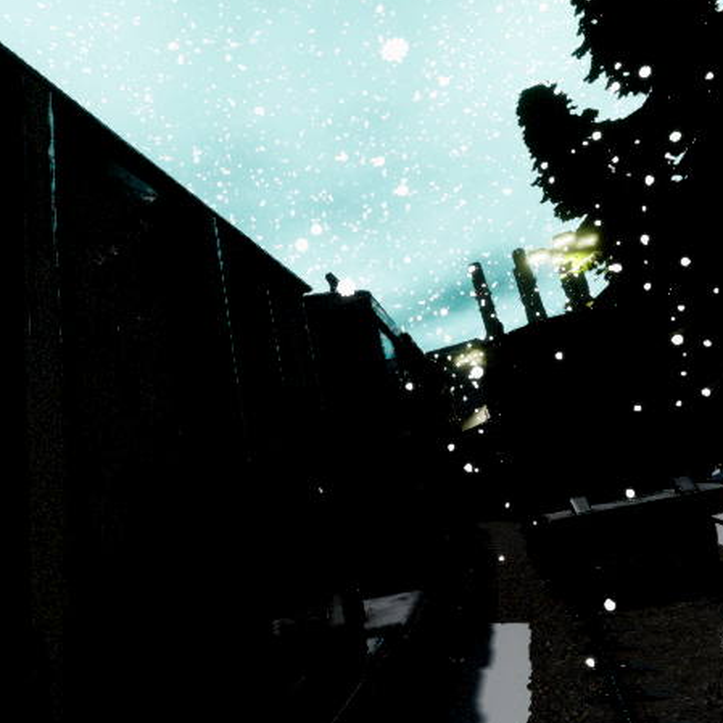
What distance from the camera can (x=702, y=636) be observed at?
671 cm

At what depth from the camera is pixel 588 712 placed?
546 centimetres

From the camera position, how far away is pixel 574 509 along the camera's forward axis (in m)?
8.89

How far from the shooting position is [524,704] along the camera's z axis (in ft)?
20.1

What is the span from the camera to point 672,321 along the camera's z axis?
17.8 m

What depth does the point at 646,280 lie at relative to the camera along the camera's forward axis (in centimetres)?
1599

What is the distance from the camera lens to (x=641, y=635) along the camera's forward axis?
7181 mm

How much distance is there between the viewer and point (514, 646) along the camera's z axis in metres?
7.95

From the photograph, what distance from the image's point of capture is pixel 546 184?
64.3ft
